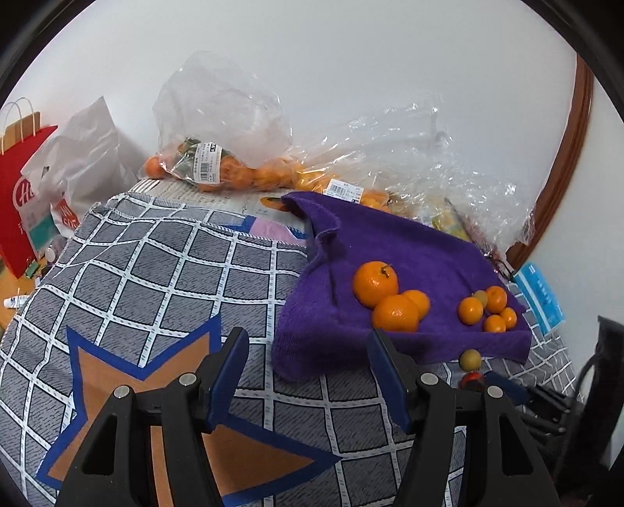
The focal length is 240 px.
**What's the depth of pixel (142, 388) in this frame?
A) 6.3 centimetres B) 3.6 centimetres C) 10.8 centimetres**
C) 10.8 centimetres

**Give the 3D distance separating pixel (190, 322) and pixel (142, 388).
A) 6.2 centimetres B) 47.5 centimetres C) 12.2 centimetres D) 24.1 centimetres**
A) 6.2 centimetres

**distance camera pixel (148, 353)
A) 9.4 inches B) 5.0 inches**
B) 5.0 inches

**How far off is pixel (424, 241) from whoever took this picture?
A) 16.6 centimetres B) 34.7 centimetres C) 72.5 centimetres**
B) 34.7 centimetres

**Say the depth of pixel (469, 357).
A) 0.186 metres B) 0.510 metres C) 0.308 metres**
A) 0.186 metres

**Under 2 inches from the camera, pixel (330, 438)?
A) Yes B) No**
B) No

